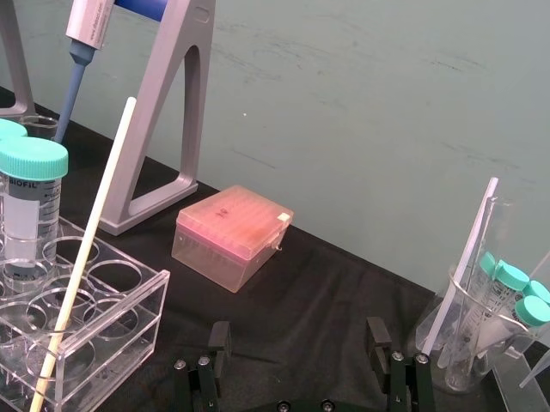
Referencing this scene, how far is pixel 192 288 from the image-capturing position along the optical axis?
0.318m

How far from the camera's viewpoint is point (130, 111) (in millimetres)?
199

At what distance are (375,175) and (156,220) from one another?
0.475 metres

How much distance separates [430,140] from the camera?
2.147 ft

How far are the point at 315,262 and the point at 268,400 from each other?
0.680 ft

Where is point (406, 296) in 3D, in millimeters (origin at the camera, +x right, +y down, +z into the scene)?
(161, 108, 426)

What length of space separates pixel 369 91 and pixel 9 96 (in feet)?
2.120

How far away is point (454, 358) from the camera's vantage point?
30.0 cm

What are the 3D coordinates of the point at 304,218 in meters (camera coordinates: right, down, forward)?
(0.061, 0.017, 0.794)

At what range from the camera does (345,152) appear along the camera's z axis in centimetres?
71.4

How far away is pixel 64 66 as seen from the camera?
0.866 m

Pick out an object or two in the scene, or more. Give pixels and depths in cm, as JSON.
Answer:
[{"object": "capped tube", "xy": [30, 207], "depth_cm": 19.9}]

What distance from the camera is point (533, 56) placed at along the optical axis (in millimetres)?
566

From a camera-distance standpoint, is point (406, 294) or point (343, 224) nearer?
point (406, 294)

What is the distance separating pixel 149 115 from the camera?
0.320 metres

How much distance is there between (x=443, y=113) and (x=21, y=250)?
66.7 centimetres

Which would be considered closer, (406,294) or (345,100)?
(406,294)

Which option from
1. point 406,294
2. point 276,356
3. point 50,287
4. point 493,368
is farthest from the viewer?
point 406,294
